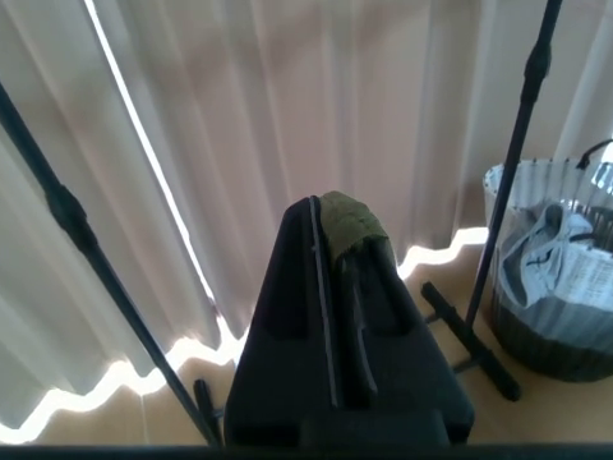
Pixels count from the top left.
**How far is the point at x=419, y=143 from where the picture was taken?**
It's about 104.7 centimetres away.

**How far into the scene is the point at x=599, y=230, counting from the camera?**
Roughly 108.1 centimetres.

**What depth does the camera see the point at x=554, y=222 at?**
Roughly 77.0 centimetres from the viewpoint.

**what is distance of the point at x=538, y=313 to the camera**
Roughly 95.1 centimetres from the viewpoint.

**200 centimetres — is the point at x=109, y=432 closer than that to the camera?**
yes

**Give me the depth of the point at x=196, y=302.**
The depth is 106.0 centimetres.

